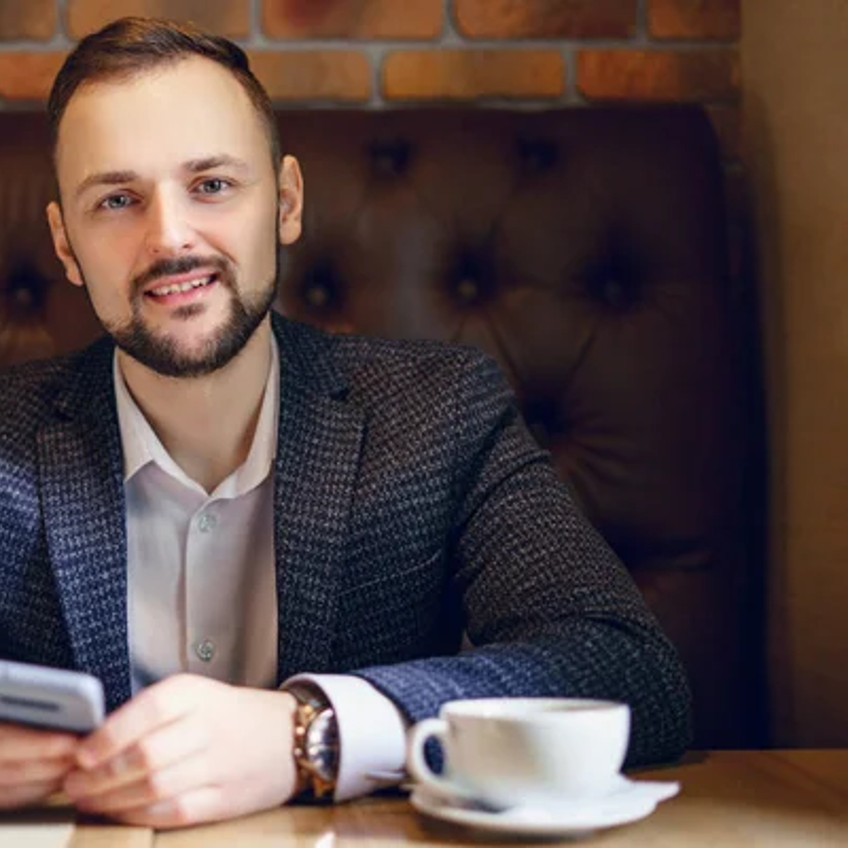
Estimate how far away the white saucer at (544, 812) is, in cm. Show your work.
Edge pixels: (409, 802), (676, 795)
Real size ≈ 12.7 cm
Apparent size = √((676 - 409)² + (802 - 795)²) = 267 px
Focal length ≈ 1520 px
Depth = focal length × real size / apparent size = 1520 × 12.7 / 267 = 72.3 cm
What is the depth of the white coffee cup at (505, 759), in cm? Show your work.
Edge pixels: (408, 755), (627, 751)
Real size ≈ 10.4 cm
Apparent size = √((627 - 408)² + (755 - 751)²) = 219 px
Depth = focal length × real size / apparent size = 1520 × 10.4 / 219 = 72.2 cm
